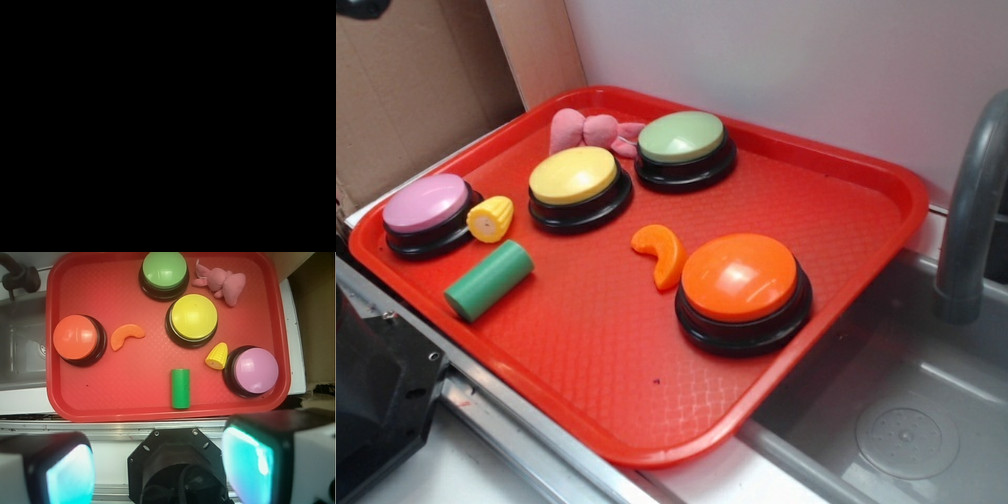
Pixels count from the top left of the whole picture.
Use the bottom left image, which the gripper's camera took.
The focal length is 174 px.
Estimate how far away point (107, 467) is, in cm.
28.4
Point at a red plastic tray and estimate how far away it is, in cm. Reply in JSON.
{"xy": [63, 404], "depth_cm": 28.5}
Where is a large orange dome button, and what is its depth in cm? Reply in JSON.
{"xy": [77, 339], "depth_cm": 26.7}
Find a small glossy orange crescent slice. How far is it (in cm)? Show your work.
Position in the image: (126, 335)
Edge pixels: (110, 342), (140, 327)
Span in the image = sqrt((140 - 110)**2 + (342 - 327)**2) = 34 px
Actual span ~ 5.7 cm
Depth = focal length * actual span / span in the image = 174 * 5.7 / 34 = 29.2 cm
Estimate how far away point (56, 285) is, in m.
0.297
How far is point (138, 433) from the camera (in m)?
0.287
